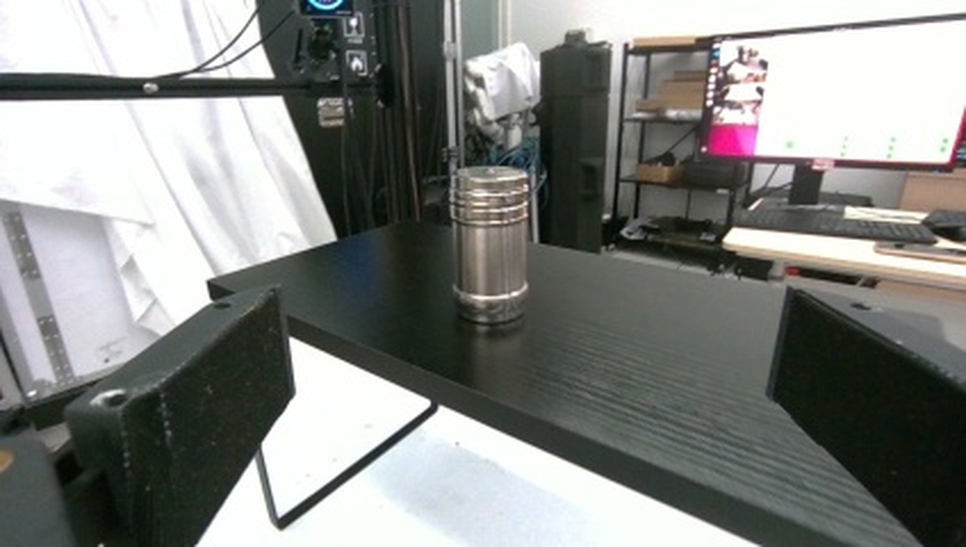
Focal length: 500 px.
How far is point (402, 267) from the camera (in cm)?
36.0
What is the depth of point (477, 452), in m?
0.488
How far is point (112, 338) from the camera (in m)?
1.613
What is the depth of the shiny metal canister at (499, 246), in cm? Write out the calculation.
Real size ≈ 3.9 cm
Endpoints: (454, 246), (527, 246)
Size in the image = 527 - 454 = 73 px
Depth = focal length · real size / size in the image = 500 · 3.9 / 73 = 26.7 cm
